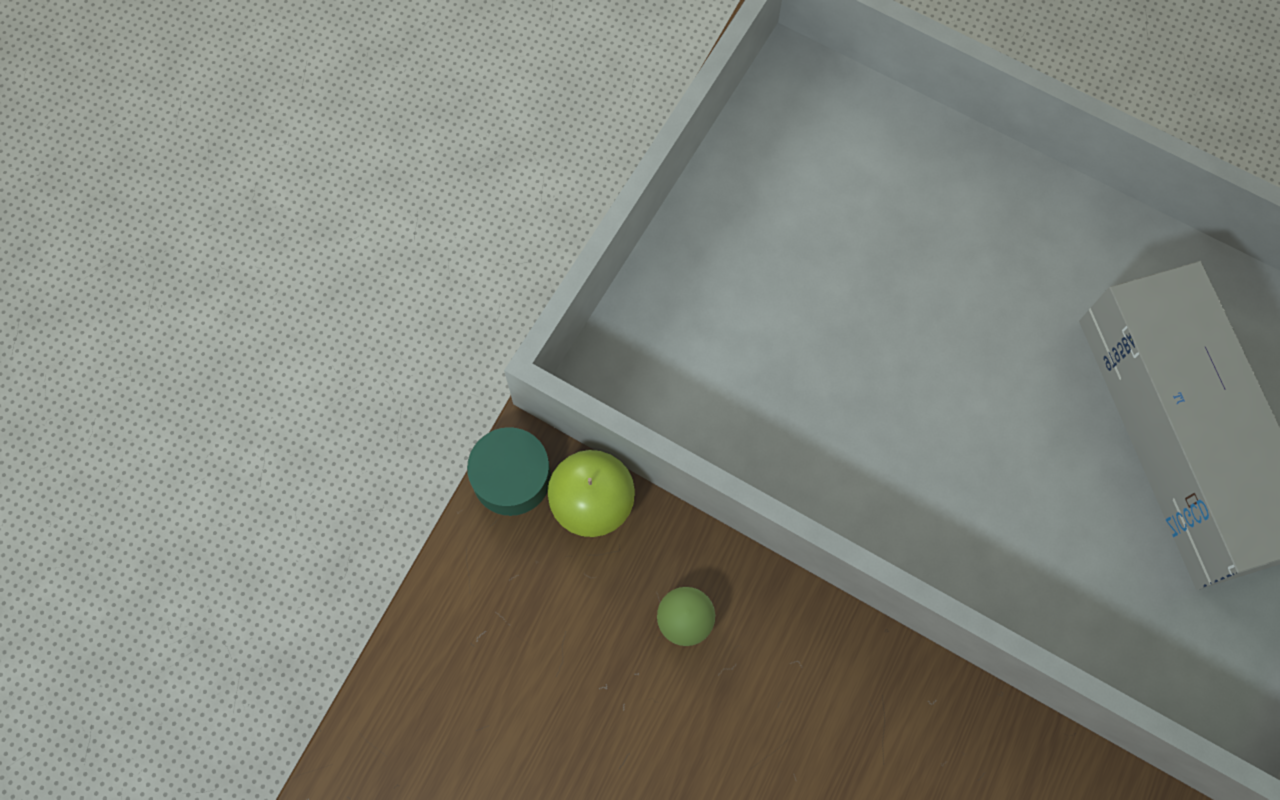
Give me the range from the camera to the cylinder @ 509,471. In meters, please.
0.9 m.

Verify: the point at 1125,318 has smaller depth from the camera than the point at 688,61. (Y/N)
Y.

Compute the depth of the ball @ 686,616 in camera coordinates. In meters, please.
0.9 m.

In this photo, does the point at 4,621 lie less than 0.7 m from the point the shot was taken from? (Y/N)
N.

